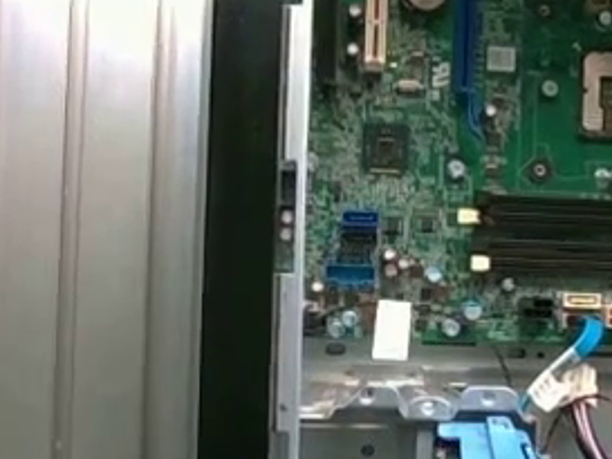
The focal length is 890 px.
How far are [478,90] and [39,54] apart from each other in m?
0.203

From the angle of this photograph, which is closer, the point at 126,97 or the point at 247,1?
the point at 247,1

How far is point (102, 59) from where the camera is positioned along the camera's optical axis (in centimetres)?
43.7

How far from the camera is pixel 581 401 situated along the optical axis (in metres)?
0.383

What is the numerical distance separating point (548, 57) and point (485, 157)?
56 mm

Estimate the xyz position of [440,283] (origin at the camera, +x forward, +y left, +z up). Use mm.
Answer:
(397, -61, -24)

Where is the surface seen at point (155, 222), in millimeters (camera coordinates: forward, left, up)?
(429, 68, 2)

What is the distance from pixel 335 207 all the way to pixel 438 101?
68 millimetres

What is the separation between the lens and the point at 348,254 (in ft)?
1.305

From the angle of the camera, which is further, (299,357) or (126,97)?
(126,97)

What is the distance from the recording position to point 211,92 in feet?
0.826

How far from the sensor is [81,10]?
44.0 cm

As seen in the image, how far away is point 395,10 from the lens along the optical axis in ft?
1.349

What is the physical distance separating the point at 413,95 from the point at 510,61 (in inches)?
1.86

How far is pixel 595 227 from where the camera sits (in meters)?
0.392

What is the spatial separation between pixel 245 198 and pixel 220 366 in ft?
0.151

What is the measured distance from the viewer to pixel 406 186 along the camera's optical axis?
1.323 feet

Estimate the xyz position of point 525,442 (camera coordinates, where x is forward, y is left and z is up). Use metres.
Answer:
(0.197, -0.051, -0.049)

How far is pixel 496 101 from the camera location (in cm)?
40.5

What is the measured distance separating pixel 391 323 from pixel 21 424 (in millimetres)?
187
